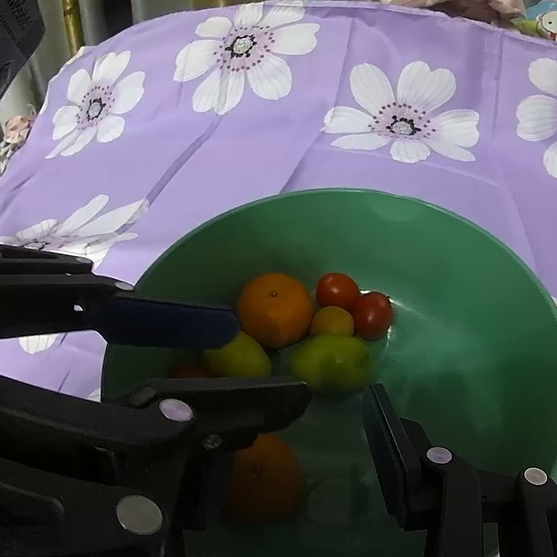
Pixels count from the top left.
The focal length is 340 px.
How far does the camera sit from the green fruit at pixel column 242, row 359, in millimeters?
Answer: 172
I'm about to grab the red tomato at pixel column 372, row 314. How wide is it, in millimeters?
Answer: 25
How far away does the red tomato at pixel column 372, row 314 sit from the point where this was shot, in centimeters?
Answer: 20.0
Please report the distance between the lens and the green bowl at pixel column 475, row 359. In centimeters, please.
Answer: 18.0
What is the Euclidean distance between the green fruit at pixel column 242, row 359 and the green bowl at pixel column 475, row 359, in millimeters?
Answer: 134
